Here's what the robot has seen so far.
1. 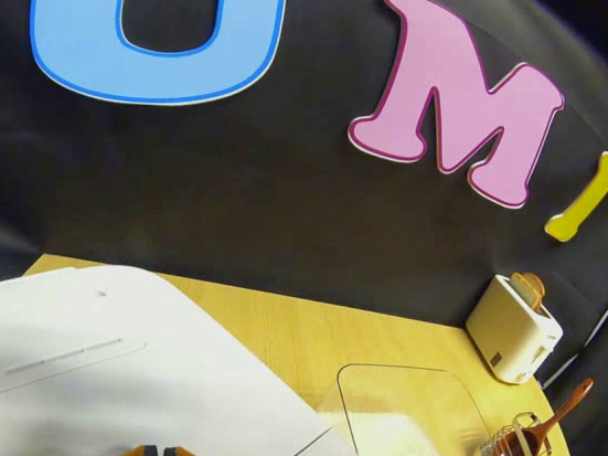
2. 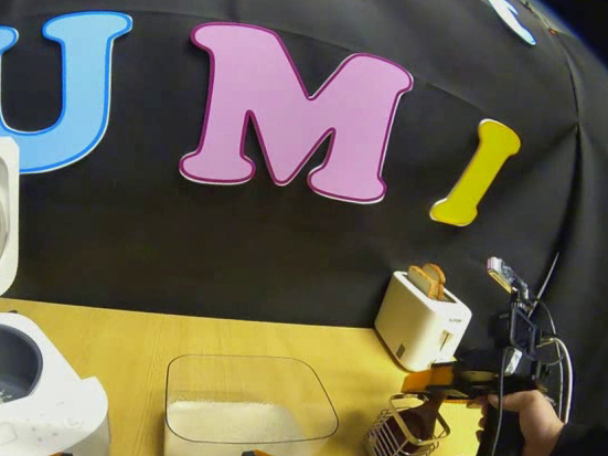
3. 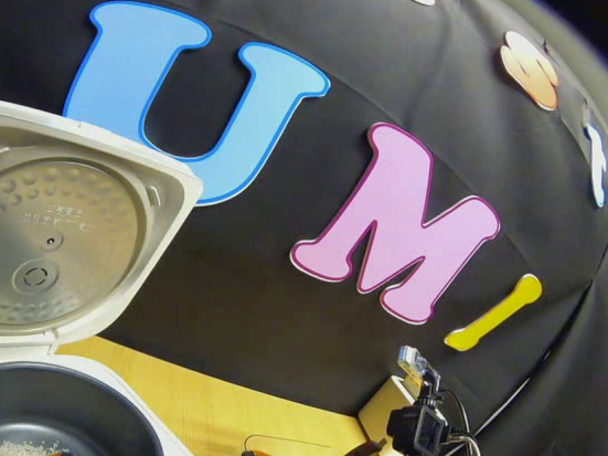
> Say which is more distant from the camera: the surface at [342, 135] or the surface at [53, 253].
surface at [342, 135]
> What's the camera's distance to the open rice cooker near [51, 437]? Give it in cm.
23.8
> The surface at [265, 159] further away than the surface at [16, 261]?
yes
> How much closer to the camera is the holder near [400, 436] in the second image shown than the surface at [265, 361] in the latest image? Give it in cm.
26.6
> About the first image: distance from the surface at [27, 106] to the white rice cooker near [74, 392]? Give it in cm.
40.8
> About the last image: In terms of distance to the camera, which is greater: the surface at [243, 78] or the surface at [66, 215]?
surface at [243, 78]
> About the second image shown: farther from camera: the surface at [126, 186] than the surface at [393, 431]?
yes
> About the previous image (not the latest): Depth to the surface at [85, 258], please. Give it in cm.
53.5
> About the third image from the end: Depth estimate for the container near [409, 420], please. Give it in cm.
42.4
